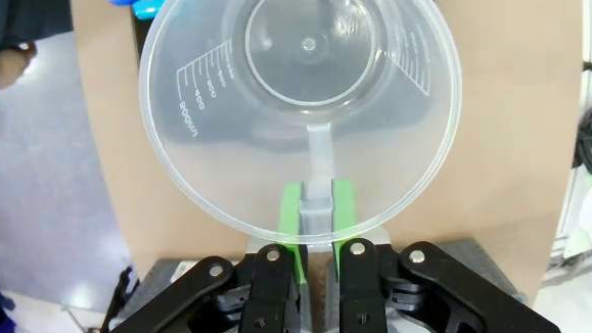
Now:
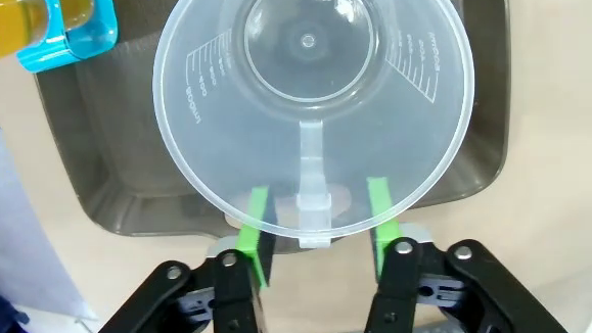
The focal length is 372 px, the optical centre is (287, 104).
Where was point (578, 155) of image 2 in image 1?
[502, 113]
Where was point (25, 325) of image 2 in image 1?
[10, 311]
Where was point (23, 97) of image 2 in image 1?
[108, 43]
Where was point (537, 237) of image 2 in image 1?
[475, 178]
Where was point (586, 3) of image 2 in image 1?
[501, 4]
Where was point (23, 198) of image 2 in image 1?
[25, 182]
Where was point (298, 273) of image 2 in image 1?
hidden
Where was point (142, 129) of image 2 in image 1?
hidden
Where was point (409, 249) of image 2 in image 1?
on the gripper
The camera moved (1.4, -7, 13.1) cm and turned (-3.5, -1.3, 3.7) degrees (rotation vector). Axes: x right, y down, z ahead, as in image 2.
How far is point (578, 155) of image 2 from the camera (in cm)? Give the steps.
Match in image 1: (502, 113)
Lens distortion: too large to triangulate
Depth by eye ≈ 23.6 cm
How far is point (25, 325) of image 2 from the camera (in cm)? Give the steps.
Match in image 1: (10, 311)
Lens distortion: too large to triangulate
Depth by eye ≈ 179.9 cm
